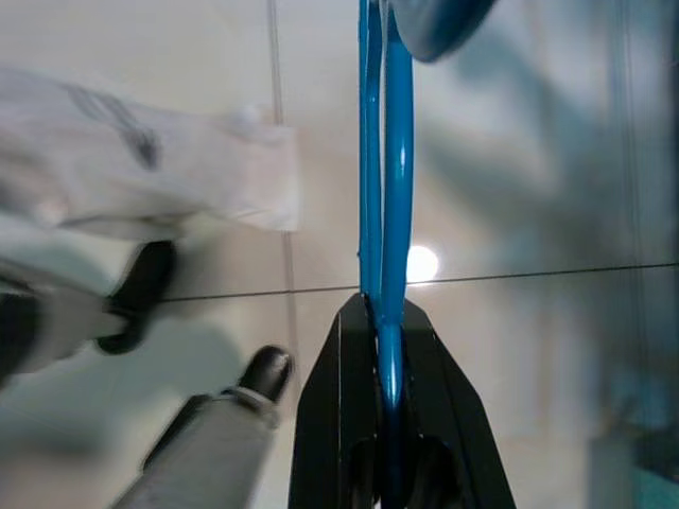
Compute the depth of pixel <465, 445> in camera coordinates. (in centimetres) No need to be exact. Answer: Looks like 6 centimetres.
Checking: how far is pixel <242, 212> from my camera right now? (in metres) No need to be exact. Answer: Close to 0.63 metres.
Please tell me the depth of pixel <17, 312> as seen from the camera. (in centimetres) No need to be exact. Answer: The camera is 35 centimetres from pixel <17, 312>.
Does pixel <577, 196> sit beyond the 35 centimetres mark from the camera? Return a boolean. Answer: True
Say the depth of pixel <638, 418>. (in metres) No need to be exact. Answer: That's 0.79 metres.
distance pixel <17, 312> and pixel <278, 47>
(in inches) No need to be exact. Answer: About 20 inches apart.
